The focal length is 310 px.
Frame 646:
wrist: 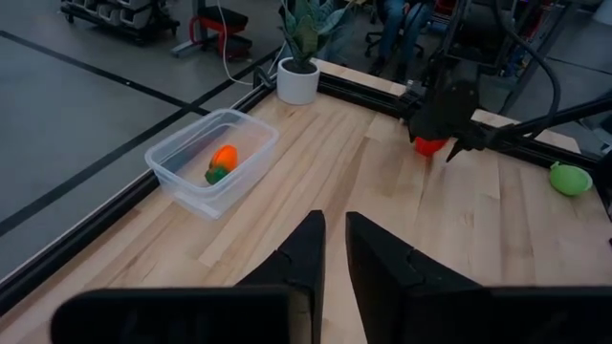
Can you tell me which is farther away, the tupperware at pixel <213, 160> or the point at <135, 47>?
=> point at <135, 47>
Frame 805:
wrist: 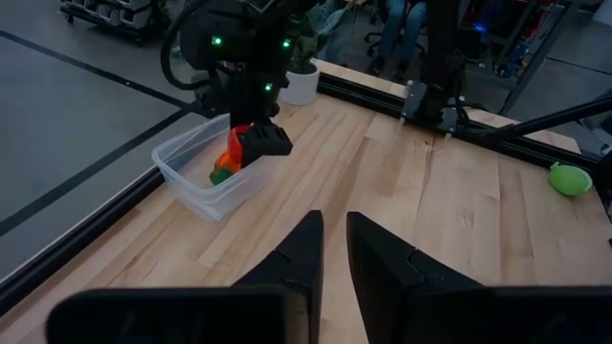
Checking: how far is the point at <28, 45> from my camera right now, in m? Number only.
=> 2.597
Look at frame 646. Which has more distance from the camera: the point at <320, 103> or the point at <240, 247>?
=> point at <320, 103>
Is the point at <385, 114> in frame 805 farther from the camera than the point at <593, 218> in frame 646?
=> yes
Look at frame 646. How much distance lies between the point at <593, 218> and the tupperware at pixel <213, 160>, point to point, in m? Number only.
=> 0.686
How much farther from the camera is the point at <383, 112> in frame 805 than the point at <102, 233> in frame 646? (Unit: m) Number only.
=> 0.331
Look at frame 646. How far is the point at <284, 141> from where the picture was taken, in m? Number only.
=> 0.614
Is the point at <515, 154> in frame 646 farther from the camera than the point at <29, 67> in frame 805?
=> no
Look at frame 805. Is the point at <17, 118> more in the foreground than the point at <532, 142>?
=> no
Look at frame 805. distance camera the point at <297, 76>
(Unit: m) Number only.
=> 0.673
